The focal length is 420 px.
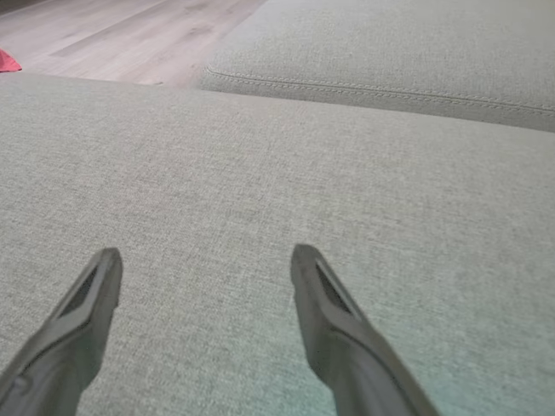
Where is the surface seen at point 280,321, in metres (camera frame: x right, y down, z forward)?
(0.001, 0.038, 0.140)

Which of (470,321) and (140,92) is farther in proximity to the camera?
(140,92)

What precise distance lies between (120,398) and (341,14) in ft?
1.94

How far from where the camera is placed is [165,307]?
0.457ft

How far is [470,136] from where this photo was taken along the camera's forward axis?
28.2 cm

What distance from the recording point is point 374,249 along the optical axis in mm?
174

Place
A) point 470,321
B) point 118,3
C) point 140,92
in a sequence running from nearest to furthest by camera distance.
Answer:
point 470,321, point 140,92, point 118,3

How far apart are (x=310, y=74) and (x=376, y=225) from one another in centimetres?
34.3

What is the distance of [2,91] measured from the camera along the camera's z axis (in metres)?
0.31

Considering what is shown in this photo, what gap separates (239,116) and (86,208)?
13.4cm

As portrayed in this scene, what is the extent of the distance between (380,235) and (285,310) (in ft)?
0.19

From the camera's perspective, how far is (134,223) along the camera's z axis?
173 millimetres

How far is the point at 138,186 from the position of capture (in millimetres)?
196

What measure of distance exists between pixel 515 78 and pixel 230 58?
305 mm

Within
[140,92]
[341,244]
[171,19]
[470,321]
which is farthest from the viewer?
[171,19]

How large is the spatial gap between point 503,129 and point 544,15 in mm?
464

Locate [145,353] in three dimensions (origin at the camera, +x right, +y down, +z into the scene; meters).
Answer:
(-0.041, 0.046, 0.125)

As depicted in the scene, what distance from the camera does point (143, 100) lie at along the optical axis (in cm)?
29.8

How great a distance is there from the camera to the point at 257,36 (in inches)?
21.79

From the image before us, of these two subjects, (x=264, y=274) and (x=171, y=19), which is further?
(x=171, y=19)

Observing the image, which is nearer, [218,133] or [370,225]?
[370,225]

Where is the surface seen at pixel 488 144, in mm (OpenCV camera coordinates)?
(122, -37, 274)

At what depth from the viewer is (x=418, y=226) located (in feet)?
0.62
